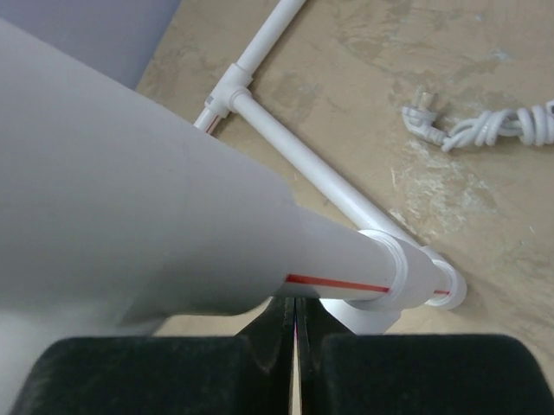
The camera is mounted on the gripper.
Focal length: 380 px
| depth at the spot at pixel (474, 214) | 30.2 cm. |
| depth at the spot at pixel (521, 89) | 30.3 cm. |
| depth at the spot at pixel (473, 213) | 30.3 cm. |
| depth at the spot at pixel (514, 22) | 31.9 cm. |
